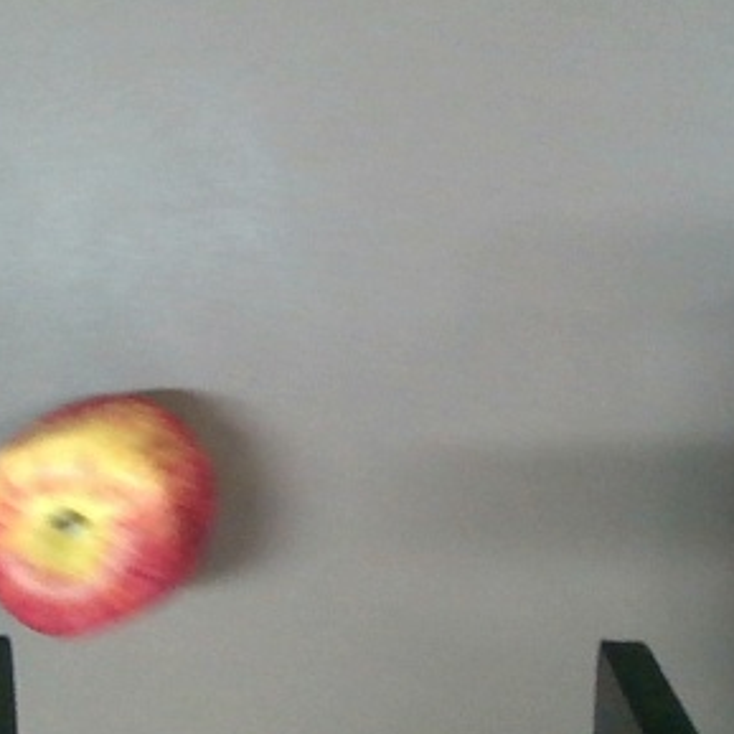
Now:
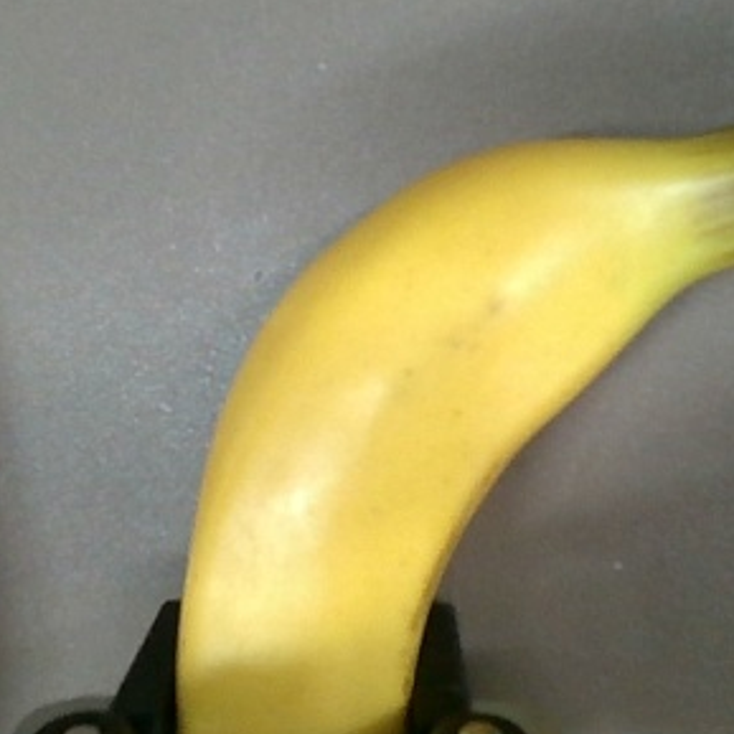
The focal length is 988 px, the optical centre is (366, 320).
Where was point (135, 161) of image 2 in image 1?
out of view
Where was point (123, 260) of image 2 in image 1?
out of view
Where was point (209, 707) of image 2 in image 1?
moved
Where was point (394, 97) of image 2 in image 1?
out of view
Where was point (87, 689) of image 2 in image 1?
out of view
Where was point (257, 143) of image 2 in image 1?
out of view
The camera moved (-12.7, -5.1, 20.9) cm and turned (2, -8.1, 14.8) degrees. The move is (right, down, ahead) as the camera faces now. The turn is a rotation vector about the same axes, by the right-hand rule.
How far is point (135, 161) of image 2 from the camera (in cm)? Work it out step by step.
In image 1: out of view, so can't triangulate
Depth ≈ 16.1 cm
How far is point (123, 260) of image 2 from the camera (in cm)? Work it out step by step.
In image 1: out of view, so can't triangulate
Depth ≈ 16.3 cm
